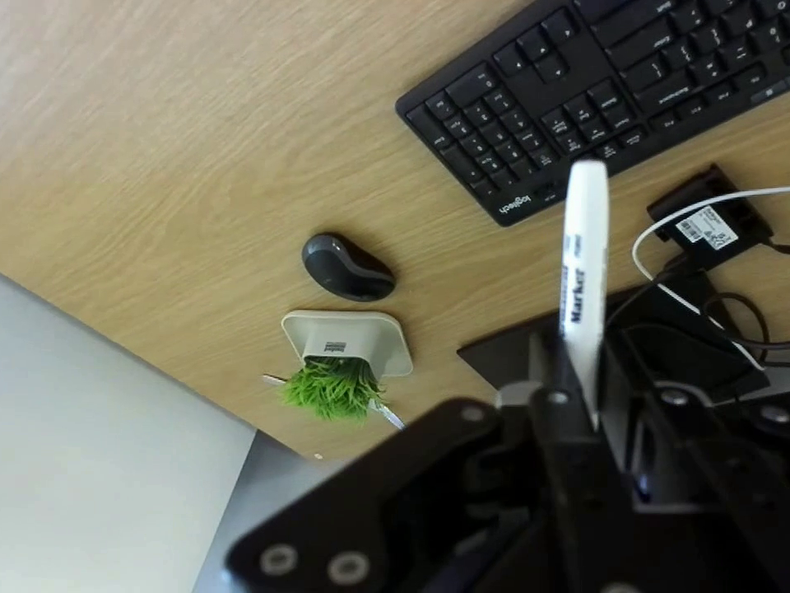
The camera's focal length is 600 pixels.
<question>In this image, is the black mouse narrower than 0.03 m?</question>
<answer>No.</answer>
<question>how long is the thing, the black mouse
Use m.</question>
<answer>0.095 m.</answer>
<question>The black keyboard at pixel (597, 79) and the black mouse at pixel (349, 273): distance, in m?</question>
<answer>About 0.299 m.</answer>
